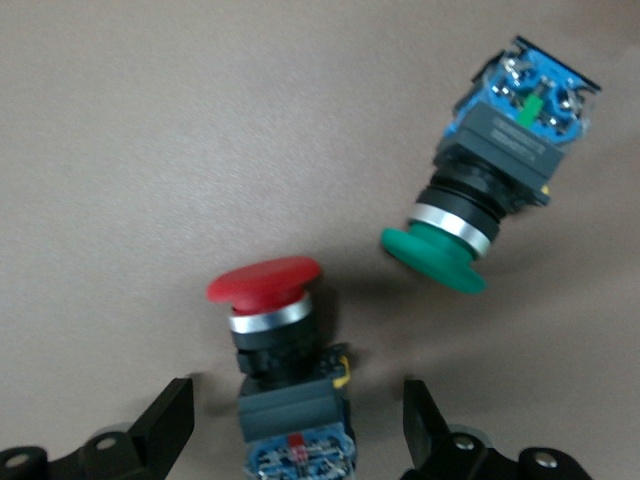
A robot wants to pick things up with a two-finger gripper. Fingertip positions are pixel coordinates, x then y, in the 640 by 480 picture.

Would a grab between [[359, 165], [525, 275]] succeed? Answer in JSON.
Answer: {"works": true}

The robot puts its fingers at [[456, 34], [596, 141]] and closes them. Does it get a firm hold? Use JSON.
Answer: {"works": true}

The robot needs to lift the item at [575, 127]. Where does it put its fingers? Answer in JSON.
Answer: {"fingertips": [[406, 132], [547, 221]]}

